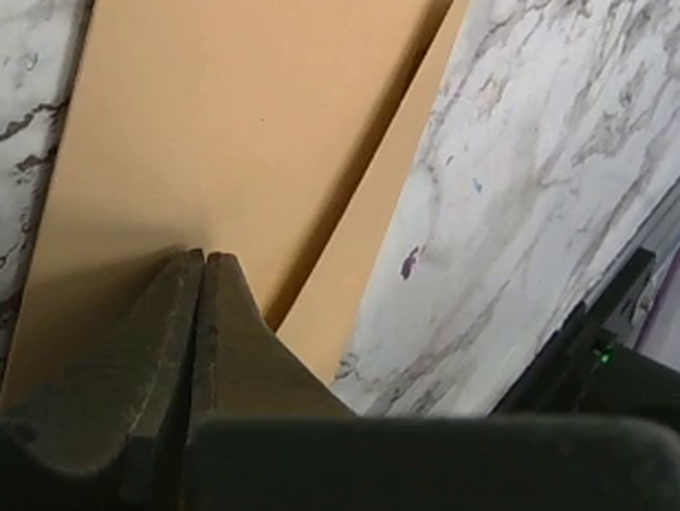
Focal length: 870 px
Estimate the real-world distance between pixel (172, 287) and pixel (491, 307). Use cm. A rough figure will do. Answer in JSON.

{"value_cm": 22}

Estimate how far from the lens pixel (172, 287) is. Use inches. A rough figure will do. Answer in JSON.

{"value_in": 5}

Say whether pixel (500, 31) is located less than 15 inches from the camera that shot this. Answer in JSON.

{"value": true}

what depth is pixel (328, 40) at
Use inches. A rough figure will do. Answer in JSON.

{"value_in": 6}

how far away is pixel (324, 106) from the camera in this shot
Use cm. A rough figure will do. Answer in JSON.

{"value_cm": 17}

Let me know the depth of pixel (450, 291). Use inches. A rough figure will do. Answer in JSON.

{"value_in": 11}

